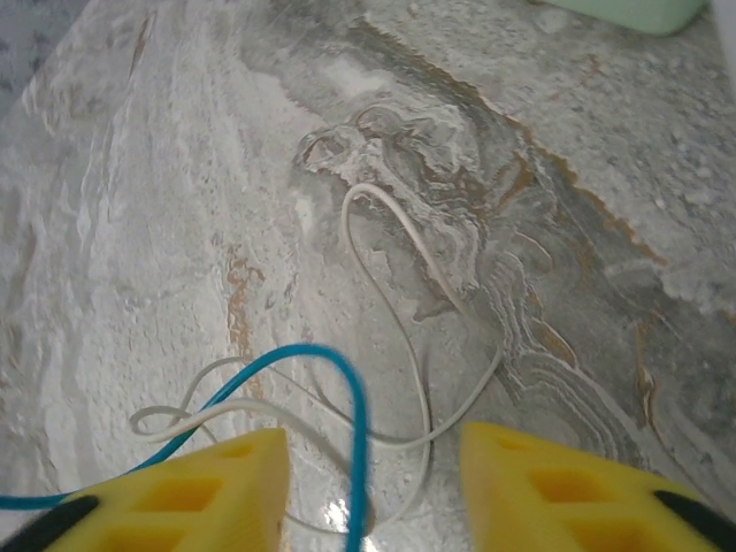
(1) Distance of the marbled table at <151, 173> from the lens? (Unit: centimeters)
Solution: 24.4
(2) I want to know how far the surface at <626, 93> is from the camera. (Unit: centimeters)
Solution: 13.9
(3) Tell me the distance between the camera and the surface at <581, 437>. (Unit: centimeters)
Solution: 11.8
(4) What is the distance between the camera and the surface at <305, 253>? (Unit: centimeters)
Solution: 17.8
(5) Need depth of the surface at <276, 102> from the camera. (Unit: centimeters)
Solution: 21.4
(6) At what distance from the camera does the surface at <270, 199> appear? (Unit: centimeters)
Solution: 19.6
